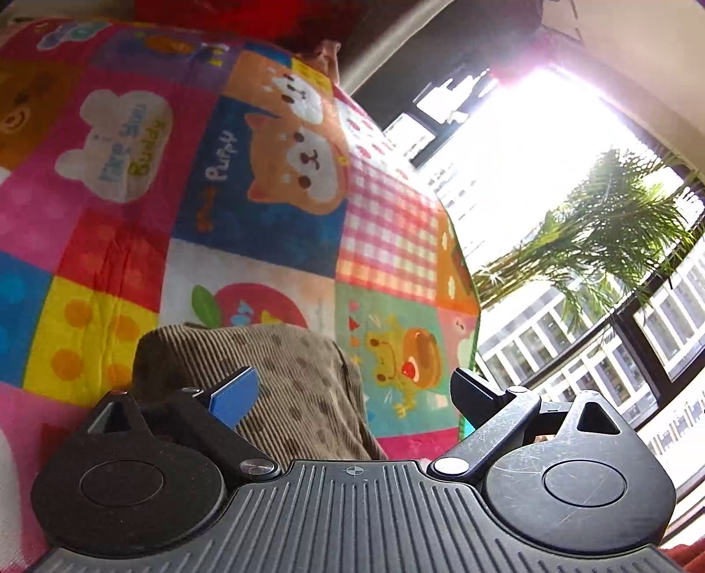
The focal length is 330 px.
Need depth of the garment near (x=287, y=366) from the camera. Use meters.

Roughly 0.204 m from the viewpoint.

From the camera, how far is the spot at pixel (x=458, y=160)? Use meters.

2.479 m.

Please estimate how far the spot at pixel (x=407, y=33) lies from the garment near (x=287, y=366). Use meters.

Roughly 0.832 m.

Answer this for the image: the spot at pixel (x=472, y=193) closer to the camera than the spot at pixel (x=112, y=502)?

no

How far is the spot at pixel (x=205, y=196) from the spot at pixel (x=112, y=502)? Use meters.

Straight line: 0.329 m.

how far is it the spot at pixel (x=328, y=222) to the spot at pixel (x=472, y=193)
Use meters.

I'd say 2.373 m.

